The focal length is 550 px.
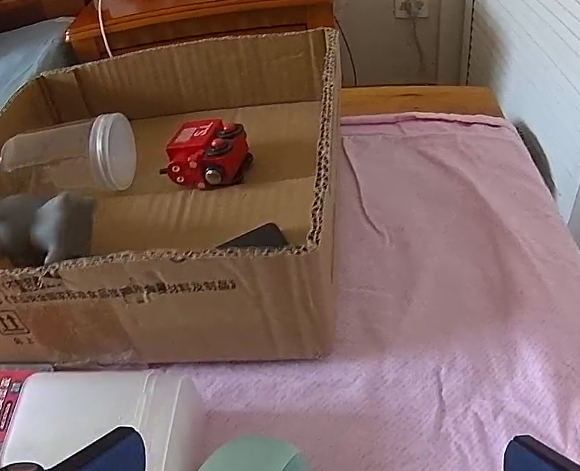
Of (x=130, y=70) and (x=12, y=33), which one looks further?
(x=12, y=33)

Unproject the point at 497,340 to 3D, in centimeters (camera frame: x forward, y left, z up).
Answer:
(26.4, -10.4, -5.2)

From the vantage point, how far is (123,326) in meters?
0.253

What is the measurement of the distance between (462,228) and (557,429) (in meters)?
0.141

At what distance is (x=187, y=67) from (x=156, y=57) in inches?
1.02

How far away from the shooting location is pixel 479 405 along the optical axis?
0.241 meters

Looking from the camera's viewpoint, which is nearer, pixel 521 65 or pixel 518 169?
pixel 518 169

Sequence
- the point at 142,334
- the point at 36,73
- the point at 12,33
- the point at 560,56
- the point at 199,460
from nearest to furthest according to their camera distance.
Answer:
the point at 199,460, the point at 142,334, the point at 560,56, the point at 36,73, the point at 12,33

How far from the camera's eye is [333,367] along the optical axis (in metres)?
0.264

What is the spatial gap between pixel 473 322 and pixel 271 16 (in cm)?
76.2

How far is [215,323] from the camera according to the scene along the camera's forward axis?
0.814 ft

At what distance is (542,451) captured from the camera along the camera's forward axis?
0.345 feet

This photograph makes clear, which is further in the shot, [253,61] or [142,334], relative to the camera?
[253,61]

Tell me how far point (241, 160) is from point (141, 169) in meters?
0.078

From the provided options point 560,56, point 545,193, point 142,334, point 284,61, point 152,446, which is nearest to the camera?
point 152,446

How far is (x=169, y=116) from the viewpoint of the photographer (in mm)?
450

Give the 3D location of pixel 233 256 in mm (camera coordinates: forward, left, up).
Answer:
(220, 22, -8)

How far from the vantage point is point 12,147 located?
1.173 feet

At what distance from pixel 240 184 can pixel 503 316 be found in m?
0.178

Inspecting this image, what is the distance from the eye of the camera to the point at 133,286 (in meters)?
0.235

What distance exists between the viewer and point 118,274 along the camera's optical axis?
229 millimetres

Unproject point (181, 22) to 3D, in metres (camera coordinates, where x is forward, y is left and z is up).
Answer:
(0.898, 0.186, 0.366)

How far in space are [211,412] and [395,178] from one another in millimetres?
201
